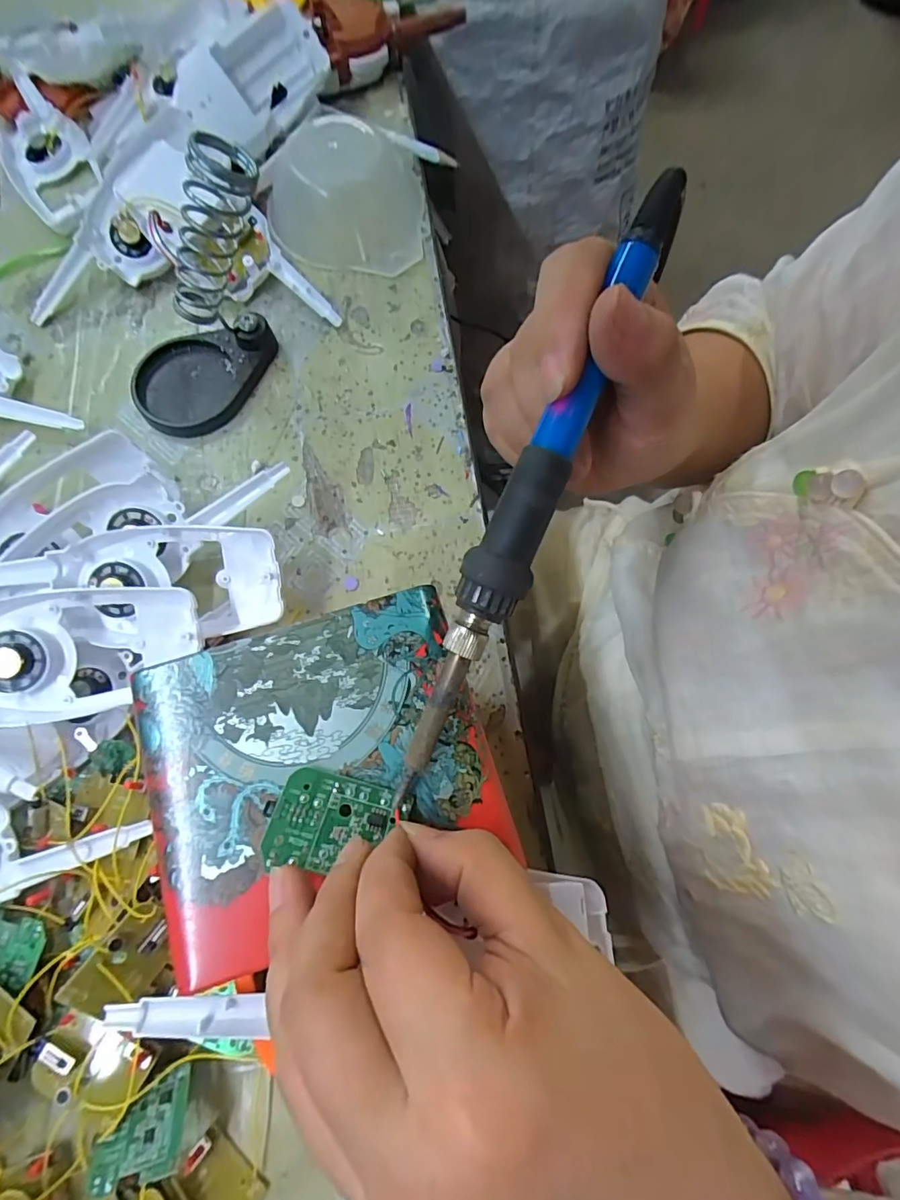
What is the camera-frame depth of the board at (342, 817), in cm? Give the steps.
Edges: (273, 808), (410, 808)
Actual size across the view ≈ 4.4 cm
Size in pixels = 410 − 273 = 137 px
Focal length ≈ 520 px
Distance = focal length × actual size / size in pixels = 520 × 4.4 / 137 = 16.7 cm
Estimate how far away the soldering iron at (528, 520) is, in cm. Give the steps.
Edges: (682, 195), (406, 760)
Actual size across the view ≈ 19.4 cm
Size in pixels = √((682 − 406)² + (760 − 195)²) = 629 px
Distance = focal length × actual size / size in pixels = 520 × 19.4 / 629 = 16.0 cm
